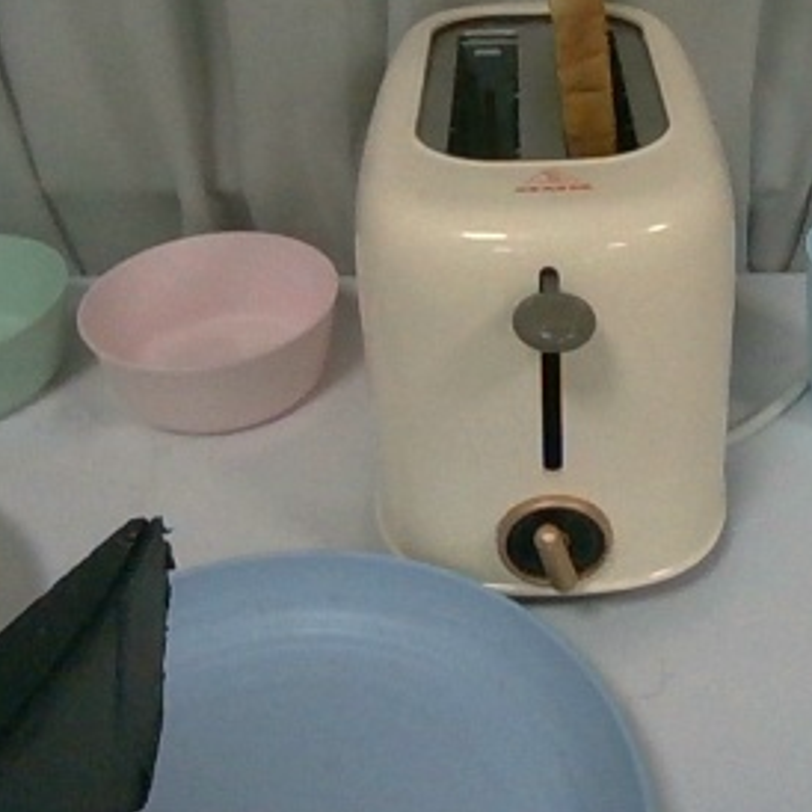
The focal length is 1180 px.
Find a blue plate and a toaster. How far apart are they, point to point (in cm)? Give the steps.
Blue plate: at (398, 771), depth ≈ 36.6 cm
Toaster: at (549, 291), depth ≈ 34.5 cm
Difference in the image plane ≈ 15.7 cm
Depth difference = 36.6 − 34.5 = 2.1 cm
Total distance = √(difference in the image plane² + depth difference²) = √(15.7² + 2.1²) = 15.8 cm
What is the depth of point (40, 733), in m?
0.075
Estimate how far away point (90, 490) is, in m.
0.490
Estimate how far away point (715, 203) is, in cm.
37.0
